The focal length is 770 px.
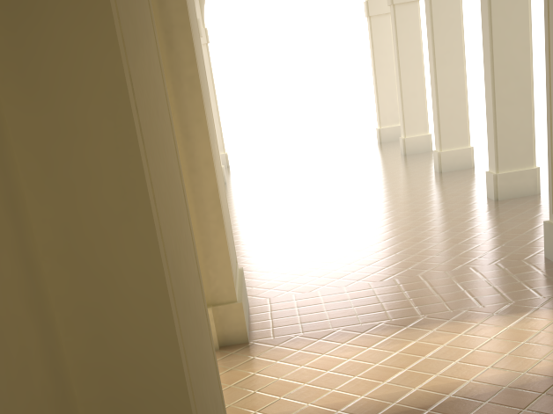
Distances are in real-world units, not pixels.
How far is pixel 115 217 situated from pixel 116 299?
316 millimetres

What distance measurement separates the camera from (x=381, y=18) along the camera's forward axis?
23668 millimetres

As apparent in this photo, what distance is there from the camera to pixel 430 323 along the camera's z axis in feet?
24.4

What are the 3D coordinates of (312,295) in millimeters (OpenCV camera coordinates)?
(416, 1026, 8948)

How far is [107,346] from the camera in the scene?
298cm

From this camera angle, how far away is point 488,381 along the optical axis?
5.87 meters

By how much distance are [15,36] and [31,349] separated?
1082 millimetres

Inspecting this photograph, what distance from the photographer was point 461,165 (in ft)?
54.5

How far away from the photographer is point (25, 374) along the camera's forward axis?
248cm

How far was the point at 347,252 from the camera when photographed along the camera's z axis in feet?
35.5

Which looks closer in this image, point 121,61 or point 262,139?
point 121,61

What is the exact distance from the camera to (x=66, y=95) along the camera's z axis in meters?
2.83

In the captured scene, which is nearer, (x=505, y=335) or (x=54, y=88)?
(x=54, y=88)

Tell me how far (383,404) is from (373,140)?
2009 centimetres

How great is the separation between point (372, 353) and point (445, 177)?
31.7 feet

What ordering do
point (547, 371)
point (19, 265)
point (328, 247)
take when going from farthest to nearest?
point (328, 247) > point (547, 371) > point (19, 265)

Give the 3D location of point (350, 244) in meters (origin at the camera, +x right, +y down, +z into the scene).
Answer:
(1.06, 0.55, 11.26)

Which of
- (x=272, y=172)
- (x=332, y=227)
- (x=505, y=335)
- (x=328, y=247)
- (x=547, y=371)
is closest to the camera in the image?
(x=547, y=371)

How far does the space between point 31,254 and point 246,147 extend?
27510mm

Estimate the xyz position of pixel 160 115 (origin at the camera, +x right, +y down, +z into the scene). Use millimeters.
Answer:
(-539, -415, 3708)

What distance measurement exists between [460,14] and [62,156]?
14.5 m

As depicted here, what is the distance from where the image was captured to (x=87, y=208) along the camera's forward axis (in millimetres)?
2893

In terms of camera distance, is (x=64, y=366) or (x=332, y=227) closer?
(x=64, y=366)
